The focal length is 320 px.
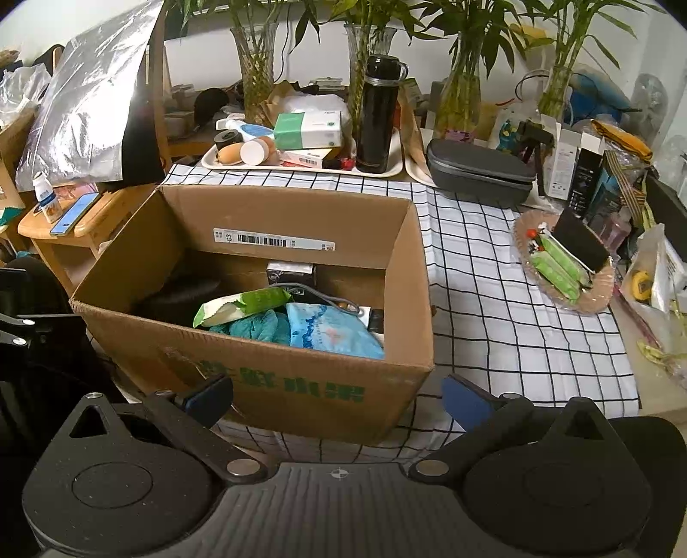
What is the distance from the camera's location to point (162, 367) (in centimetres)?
20.3

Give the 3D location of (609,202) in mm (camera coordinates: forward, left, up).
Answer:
(437, -518, 184)

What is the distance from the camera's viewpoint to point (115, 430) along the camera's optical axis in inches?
2.34

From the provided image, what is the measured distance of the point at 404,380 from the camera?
180mm

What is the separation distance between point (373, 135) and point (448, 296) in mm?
341

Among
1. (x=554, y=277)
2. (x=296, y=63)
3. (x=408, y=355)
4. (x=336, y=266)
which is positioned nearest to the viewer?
(x=408, y=355)

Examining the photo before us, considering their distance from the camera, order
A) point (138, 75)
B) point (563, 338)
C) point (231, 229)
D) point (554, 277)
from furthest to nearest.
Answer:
point (138, 75)
point (554, 277)
point (563, 338)
point (231, 229)

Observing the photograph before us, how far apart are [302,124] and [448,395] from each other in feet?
1.957

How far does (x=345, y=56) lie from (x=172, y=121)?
65.5 centimetres

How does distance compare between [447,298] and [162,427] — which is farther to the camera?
[447,298]

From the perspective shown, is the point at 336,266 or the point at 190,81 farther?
the point at 190,81

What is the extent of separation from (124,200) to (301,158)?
18.01 inches

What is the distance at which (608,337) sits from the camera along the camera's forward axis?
37.7 cm

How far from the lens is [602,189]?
44.9cm

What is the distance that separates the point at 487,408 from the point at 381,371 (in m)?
0.089

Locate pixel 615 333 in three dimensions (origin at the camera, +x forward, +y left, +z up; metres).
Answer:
(0.381, -0.451, -0.057)

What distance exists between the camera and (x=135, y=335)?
188 mm

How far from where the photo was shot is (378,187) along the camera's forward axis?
22.73 inches

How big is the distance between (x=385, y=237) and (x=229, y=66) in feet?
3.997

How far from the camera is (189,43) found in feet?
3.020

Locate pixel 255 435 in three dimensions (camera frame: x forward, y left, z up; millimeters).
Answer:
(288, 82, -134)

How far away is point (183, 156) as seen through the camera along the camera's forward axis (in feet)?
3.056

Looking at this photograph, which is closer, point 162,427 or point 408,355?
point 162,427
